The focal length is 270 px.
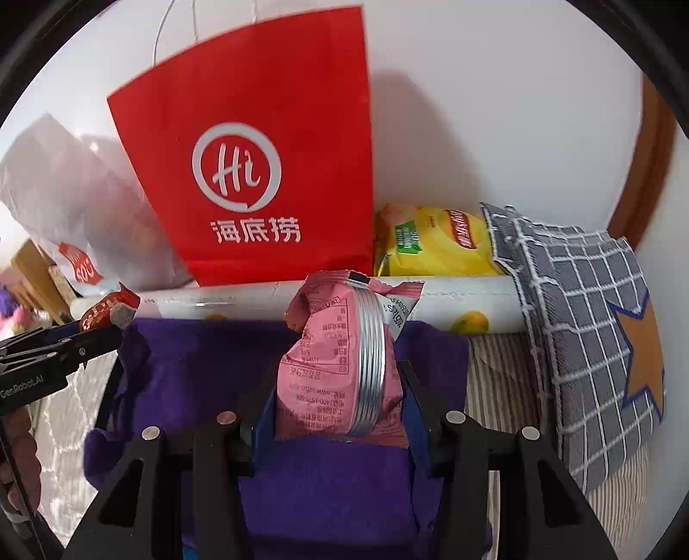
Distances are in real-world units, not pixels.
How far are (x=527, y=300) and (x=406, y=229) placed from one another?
0.495 feet

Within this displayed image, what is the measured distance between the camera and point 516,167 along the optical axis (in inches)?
10.47

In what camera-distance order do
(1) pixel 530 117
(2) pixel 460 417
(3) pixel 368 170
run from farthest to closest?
(1) pixel 530 117 → (3) pixel 368 170 → (2) pixel 460 417

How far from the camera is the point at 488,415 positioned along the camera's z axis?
196mm

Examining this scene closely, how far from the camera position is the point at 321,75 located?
12.2cm

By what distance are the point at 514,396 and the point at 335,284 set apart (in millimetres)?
218

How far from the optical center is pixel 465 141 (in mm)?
256

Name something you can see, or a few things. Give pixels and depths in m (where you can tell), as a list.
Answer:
- red packet [110, 310]
- yellow packet [431, 246]: 0.270 m
- pink snack packet [332, 366]: 0.090 m
- purple cloth [207, 371]: 0.236 m
- red paper bag [259, 172]: 0.188 m
- white roll [452, 302]: 0.226 m

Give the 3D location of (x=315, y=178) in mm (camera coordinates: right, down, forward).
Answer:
(-19, -93, 189)

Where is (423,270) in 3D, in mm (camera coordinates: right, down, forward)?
(85, -30, 259)

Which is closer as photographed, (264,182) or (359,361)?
(359,361)

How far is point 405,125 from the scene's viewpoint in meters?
0.254

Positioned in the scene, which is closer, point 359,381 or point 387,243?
point 359,381

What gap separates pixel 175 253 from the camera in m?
0.302

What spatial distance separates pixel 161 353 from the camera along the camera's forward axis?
249 mm

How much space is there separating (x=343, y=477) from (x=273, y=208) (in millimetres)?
229

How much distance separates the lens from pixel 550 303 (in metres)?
0.172
